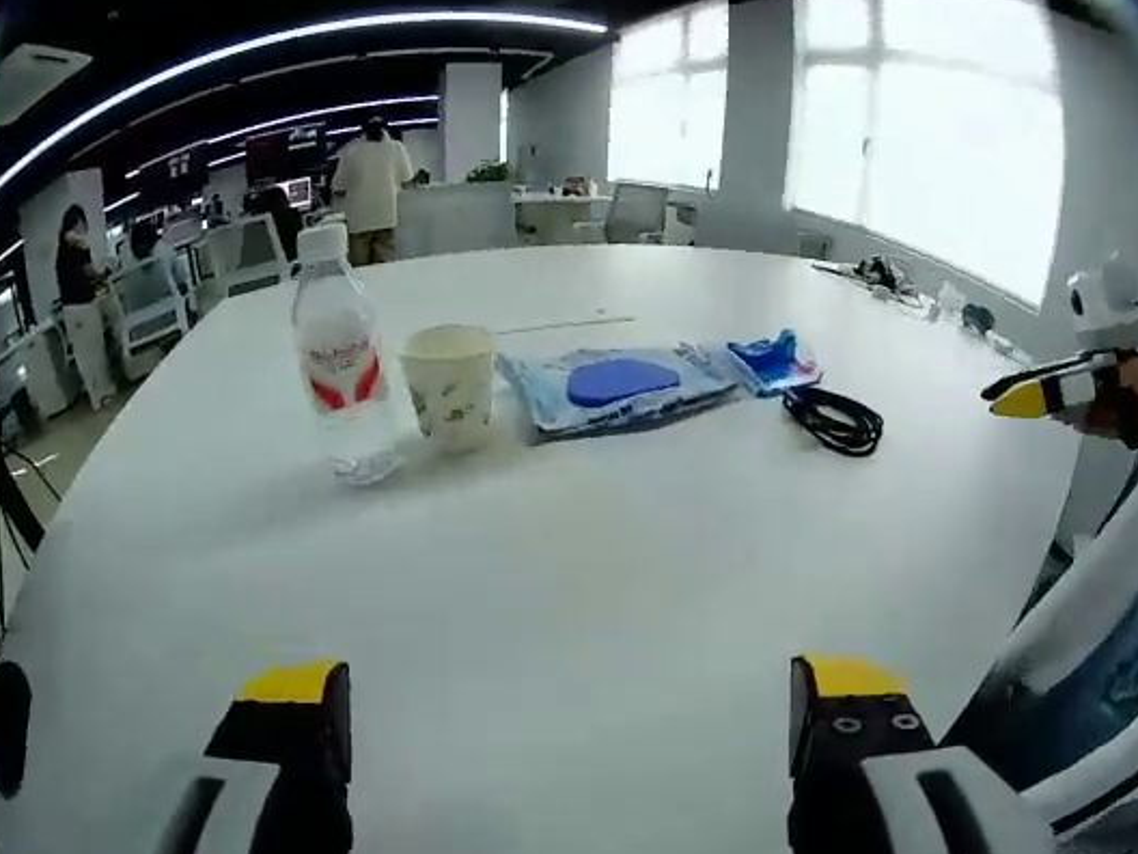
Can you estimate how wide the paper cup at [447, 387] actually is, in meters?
0.058 meters

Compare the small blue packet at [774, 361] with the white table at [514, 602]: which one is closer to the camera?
the white table

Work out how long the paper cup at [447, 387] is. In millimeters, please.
94 millimeters

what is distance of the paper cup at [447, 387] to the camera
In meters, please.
0.295 meters

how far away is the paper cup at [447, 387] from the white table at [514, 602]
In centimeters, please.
15.0 centimeters

